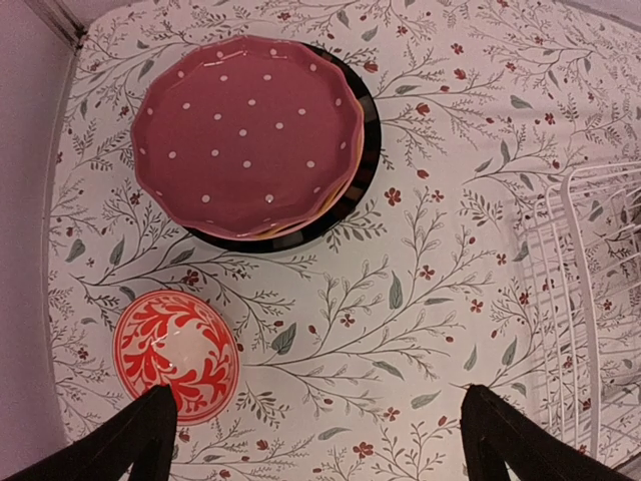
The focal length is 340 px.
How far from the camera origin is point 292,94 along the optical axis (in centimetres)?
28.8

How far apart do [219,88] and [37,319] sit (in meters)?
0.34

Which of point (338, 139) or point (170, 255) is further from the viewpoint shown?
point (170, 255)

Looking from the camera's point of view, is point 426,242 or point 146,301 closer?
point 146,301

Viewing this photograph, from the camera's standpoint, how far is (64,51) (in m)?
0.38

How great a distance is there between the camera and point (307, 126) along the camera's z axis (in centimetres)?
28.2

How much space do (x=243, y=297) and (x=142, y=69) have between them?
11.81 inches

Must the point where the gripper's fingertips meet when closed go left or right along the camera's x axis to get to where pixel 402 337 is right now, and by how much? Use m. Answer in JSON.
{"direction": "right", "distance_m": 0.078}

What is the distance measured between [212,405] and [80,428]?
209mm

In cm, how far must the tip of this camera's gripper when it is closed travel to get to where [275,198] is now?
19.3

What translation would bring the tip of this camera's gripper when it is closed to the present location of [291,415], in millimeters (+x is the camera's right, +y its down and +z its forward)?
(-24, 117, 197)

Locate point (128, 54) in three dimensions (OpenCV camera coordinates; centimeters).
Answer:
(-24.3, -23.3, 35.1)

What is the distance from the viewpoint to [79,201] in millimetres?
323

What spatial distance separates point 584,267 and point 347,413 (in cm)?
24.0

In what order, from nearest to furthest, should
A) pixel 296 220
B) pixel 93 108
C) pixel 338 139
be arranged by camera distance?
pixel 296 220 < pixel 338 139 < pixel 93 108

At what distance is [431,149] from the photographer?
0.33m

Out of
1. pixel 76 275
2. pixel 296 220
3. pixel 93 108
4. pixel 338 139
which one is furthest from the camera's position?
pixel 93 108

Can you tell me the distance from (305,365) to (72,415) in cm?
28.8

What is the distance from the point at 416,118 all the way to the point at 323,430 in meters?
0.32

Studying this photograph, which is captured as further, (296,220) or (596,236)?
(596,236)

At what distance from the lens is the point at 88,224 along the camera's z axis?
1.048ft

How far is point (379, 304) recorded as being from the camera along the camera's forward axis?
0.31 meters

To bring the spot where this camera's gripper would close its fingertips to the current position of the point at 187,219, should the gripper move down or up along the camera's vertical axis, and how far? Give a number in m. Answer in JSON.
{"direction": "up", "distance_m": 0.064}

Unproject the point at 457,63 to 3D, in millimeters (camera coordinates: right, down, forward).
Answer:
(164, -202, 343)

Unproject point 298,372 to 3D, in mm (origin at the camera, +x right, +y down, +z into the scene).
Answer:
(-17, 125, 297)

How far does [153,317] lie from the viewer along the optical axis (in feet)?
0.90

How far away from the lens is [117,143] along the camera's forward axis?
0.33m
